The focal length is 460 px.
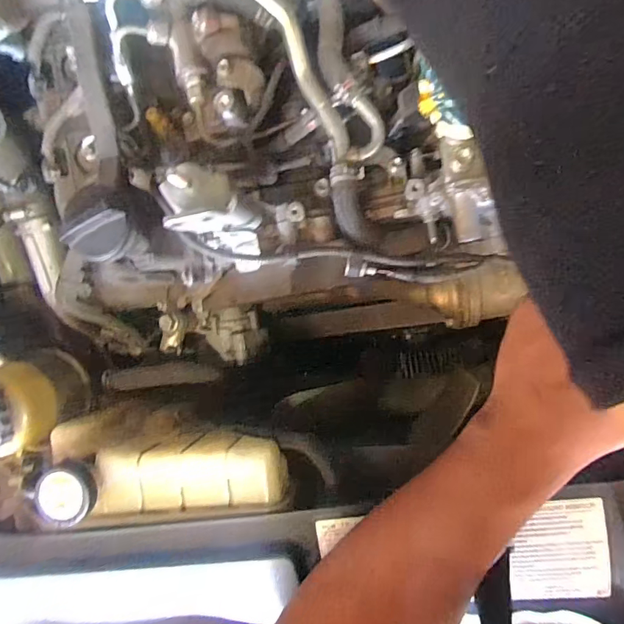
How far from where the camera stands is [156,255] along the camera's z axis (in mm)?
419

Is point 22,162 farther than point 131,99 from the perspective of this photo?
Yes

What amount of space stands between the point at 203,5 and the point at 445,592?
0.508 m

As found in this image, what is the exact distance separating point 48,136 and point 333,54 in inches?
12.05

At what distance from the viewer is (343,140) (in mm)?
438

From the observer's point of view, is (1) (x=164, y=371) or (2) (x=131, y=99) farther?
(1) (x=164, y=371)

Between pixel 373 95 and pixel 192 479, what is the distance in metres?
0.379

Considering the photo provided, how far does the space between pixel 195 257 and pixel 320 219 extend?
0.124 meters

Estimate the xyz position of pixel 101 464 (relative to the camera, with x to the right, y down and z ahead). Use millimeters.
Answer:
(-179, 129, 393)

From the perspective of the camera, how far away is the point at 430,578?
0.288 m

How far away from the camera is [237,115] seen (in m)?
0.439

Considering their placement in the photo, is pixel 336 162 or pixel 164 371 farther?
pixel 164 371

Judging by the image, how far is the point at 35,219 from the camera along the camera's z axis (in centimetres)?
55.7

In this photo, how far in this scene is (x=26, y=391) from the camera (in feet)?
1.371

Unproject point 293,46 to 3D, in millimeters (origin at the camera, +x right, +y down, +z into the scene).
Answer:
(-17, -245, 427)

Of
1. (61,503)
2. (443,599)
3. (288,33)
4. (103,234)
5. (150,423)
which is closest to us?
(443,599)

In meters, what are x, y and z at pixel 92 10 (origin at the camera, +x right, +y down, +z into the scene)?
(-0.196, -0.271, 0.415)

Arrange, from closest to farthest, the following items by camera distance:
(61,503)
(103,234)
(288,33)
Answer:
(103,234) < (61,503) < (288,33)

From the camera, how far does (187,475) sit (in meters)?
0.388

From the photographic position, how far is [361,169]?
43.1 centimetres

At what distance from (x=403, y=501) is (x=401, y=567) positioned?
0.039 m

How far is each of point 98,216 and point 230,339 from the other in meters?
0.260

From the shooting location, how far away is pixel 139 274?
43.7 centimetres
